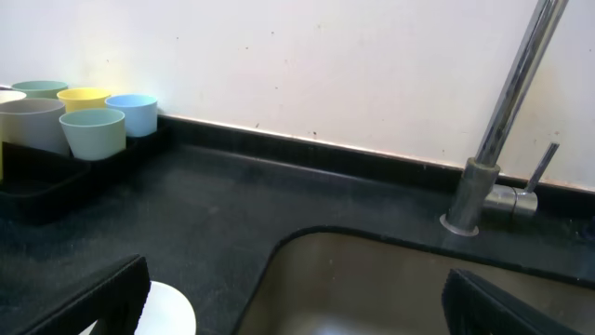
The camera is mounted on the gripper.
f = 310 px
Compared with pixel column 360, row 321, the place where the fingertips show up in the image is higher.
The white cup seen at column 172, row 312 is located 14 centimetres from the end effector's fingertips.
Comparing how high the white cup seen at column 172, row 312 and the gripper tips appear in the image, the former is lower.
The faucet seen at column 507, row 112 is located 35 centimetres from the end effector's fingertips.
